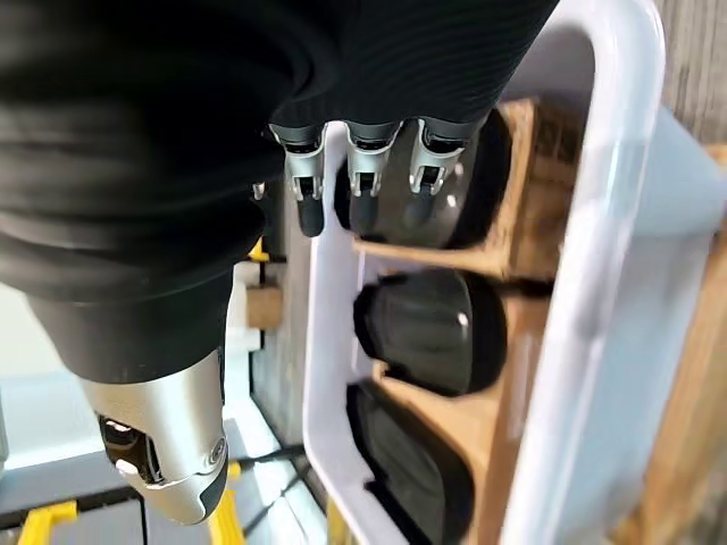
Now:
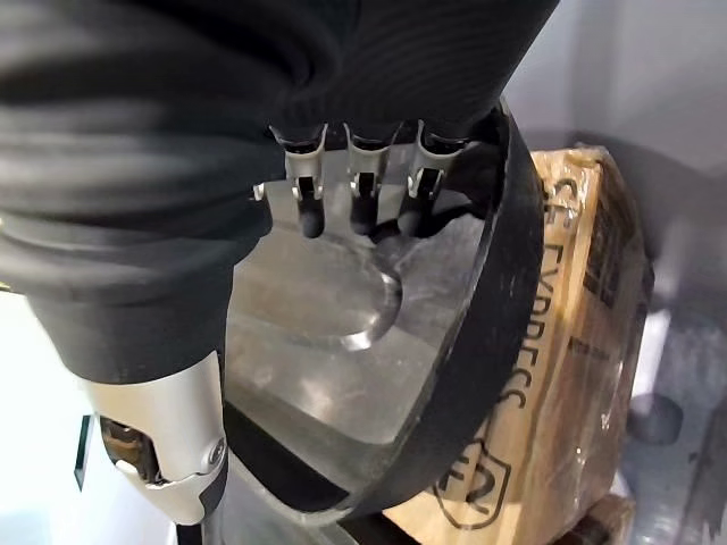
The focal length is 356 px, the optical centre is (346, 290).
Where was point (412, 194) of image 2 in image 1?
on the gripper
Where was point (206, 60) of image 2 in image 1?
on the gripper
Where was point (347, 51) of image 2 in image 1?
on the gripper
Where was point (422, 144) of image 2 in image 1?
on the gripper
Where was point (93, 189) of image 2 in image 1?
on the gripper
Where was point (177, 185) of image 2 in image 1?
on the gripper
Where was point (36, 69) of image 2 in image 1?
on the gripper
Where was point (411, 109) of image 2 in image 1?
on the gripper
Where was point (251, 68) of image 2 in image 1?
on the gripper
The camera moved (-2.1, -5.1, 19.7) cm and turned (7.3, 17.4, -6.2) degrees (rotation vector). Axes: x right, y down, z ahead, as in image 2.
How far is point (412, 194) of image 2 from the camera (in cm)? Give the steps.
Match in image 1: it moves with the camera, so can't triangulate
Estimated depth: about 15.2 cm
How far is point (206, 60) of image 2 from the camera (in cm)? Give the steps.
Match in image 1: it moves with the camera, so can't triangulate
Estimated depth: about 4.3 cm
